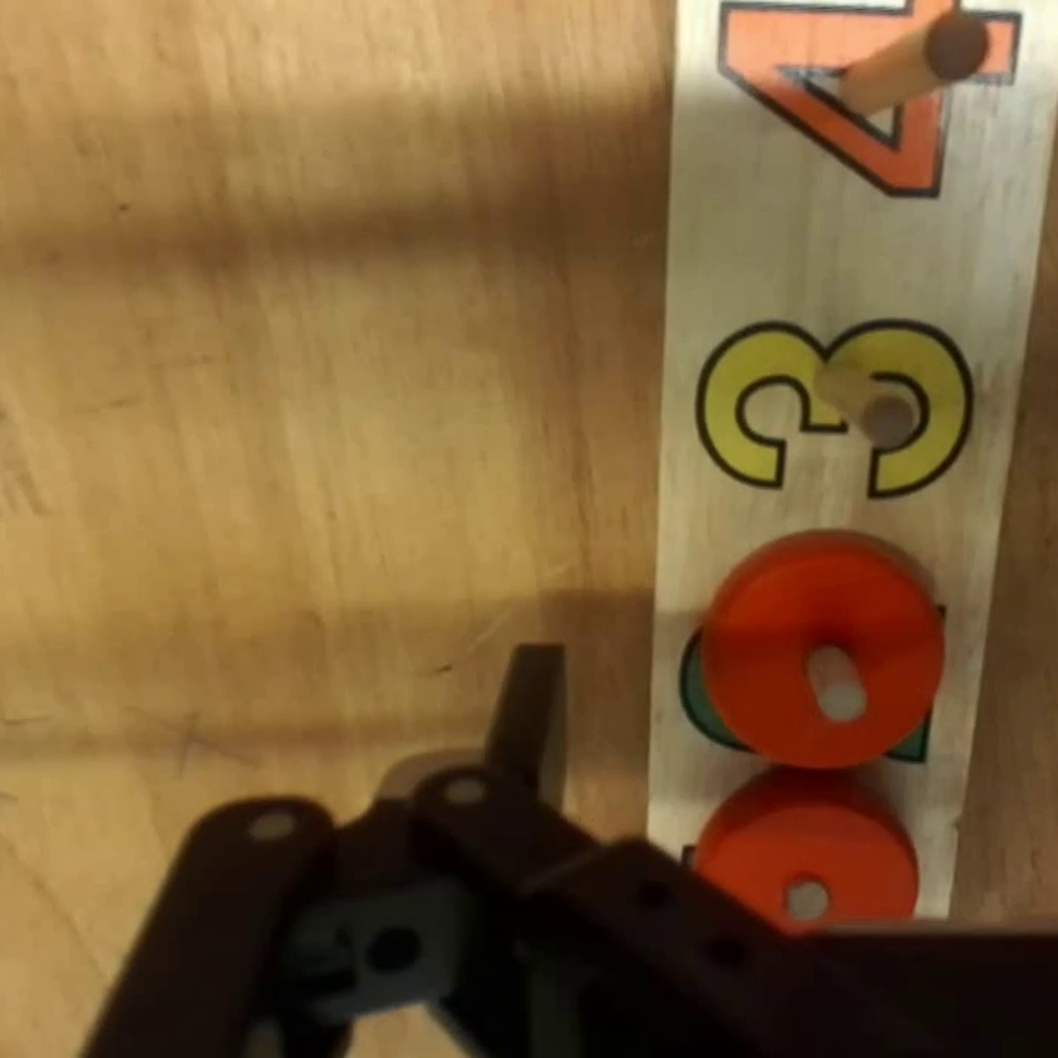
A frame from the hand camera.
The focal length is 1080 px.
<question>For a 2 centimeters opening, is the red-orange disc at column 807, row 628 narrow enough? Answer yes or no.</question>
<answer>no</answer>
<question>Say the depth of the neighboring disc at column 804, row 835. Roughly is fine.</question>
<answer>That's 17 centimeters.</answer>
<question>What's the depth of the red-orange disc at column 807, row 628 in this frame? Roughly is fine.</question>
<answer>17 centimeters.</answer>
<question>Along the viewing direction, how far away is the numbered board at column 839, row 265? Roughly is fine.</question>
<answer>Around 17 centimeters.</answer>
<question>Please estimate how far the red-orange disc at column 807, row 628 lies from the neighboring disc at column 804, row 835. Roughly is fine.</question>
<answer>approx 3 centimeters</answer>
